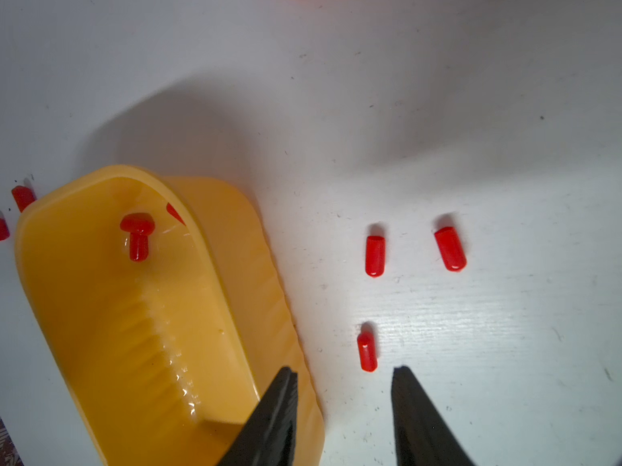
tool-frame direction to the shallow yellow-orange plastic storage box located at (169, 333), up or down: down
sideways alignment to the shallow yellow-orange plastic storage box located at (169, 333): 15.3 cm to the left
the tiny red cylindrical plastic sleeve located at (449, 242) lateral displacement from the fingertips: 6.0 cm to the right
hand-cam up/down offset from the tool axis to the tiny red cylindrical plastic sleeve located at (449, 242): 1.2 cm up
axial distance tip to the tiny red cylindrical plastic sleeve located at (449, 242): 7.0 cm
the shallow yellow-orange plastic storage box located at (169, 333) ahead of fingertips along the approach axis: 11.2 cm
